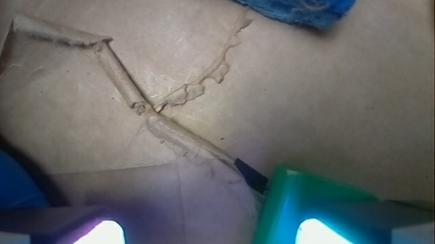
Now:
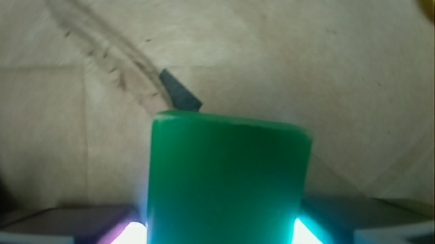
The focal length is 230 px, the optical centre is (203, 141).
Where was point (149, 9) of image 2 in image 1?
[223, 108]
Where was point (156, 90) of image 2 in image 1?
[240, 178]
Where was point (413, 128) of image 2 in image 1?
out of view
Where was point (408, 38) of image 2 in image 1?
out of view
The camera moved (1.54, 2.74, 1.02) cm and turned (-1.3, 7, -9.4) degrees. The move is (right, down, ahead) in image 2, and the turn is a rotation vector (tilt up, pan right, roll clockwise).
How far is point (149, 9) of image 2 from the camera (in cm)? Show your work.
In image 1: (223, 108)
Lens distortion: too large to triangulate
Estimated depth ≈ 6.7 cm
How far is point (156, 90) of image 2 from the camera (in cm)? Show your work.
In image 1: (240, 178)
Lens distortion: small
Without the rotation = (240, 178) rotated by (1.3, -7, 9.4) degrees = (206, 176)
Shift in y = 176 − 90 = 86 px
Pixels from centre = 176 − 141 = 35 px
Depth = (focal length × move down − pixels from centre × move ahead) ÷ shift = (230 × 2.74 − 35 × 1.02) ÷ 86 = (630.2 − 35.7) ÷ 86 = 594.5 ÷ 86 = 6.9 cm
